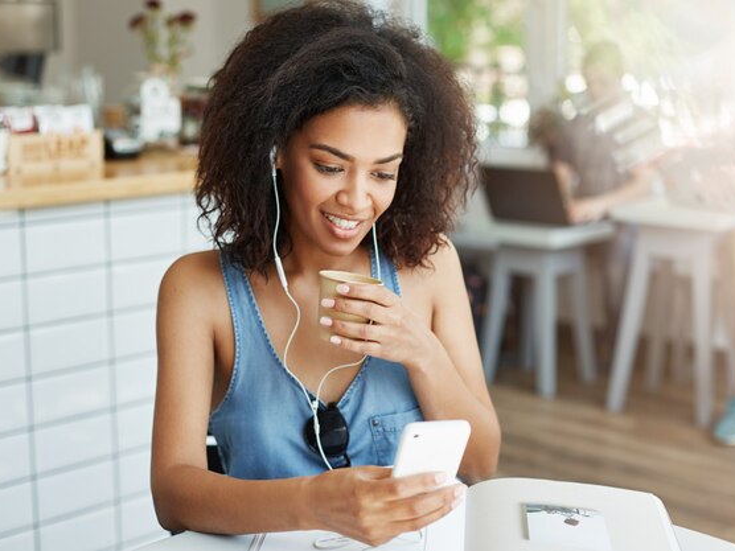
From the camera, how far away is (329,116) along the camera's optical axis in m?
1.42

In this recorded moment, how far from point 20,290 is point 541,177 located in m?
2.44

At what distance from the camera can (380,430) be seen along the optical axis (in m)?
1.53

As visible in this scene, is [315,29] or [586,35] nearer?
[315,29]

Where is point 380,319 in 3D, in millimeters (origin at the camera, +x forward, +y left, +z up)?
(1352, -15, -53)

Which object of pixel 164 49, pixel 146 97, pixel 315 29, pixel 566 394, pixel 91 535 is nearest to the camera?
pixel 315 29

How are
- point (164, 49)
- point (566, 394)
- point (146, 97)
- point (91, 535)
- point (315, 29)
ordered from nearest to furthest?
point (315, 29) → point (91, 535) → point (146, 97) → point (566, 394) → point (164, 49)

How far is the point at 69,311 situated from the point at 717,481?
2.12 m

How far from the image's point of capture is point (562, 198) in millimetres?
4394

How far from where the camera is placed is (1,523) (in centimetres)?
250

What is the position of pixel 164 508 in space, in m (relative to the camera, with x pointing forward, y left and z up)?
(1.35, 0.25, -0.28)

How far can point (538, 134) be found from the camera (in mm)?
4949

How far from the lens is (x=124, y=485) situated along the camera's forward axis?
2.76m

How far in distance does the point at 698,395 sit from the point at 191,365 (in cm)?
304

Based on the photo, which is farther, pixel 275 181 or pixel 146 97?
pixel 146 97

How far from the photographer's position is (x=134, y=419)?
278 cm

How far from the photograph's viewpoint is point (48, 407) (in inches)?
102

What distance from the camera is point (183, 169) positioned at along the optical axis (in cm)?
291

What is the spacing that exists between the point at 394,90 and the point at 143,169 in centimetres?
157

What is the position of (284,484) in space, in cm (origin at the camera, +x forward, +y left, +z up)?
(121, 9, -23)

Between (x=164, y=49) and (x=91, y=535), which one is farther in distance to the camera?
(x=164, y=49)

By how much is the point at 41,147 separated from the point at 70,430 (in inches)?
29.2

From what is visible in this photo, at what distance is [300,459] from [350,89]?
50 cm
